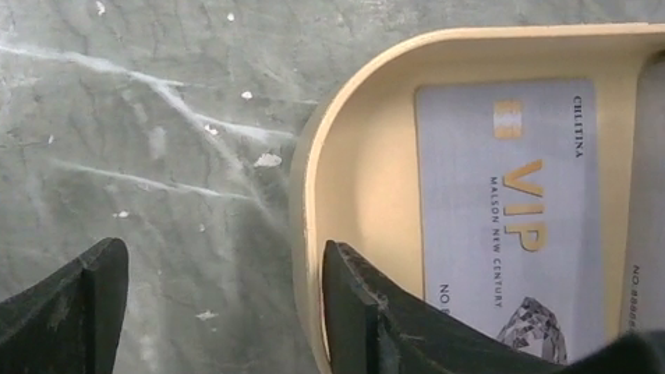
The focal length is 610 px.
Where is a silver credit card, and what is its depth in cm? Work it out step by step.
Position in the image: (503, 133)
Opposite edges: (422, 227), (599, 219)
Apparent size = sqrt((599 - 422)^2 + (227 - 219)^2) = 177 px
True size ≈ 5.4 cm
Distance = focal length * true size / apparent size = 610 * 5.4 / 177 = 18.6 cm
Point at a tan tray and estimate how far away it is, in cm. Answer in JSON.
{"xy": [352, 173], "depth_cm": 17.5}
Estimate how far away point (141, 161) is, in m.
0.176
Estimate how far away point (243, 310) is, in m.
0.179
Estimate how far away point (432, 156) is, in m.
0.178
